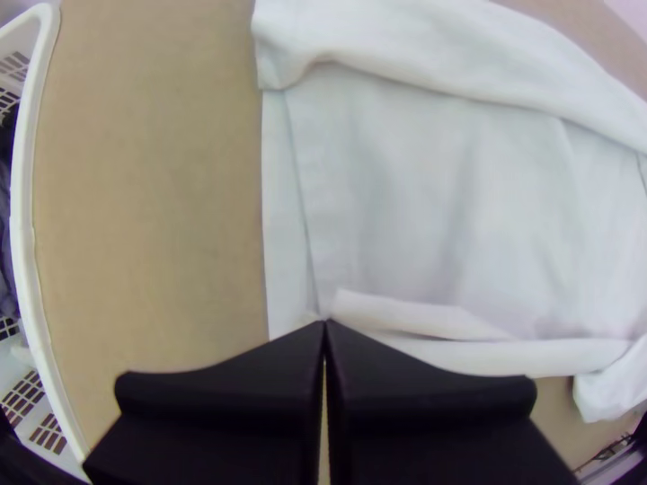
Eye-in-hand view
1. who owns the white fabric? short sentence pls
Can't tell who owns it from a photo.
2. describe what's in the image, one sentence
A black two-fingered gripper is over a tan surface with a partly folded white cloth on it, and there's a white plastic basket at the left edge.
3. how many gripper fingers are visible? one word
Two
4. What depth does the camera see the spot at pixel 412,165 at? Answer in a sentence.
In this image, the depth of the spot at pixel 412,165 is roughly 19.0 centimeters.
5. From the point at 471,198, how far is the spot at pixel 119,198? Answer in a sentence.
The straight-line distance between the point at 471,198 and the spot at pixel 119,198 is 24.2 centimeters.
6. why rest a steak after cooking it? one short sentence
Resting lets the juices settle so less runs out when you cut it.
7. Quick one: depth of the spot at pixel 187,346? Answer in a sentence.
The z-distance from the camera to the spot at pixel 187,346 is 19.4 centimeters.
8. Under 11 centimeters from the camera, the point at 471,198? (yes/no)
No
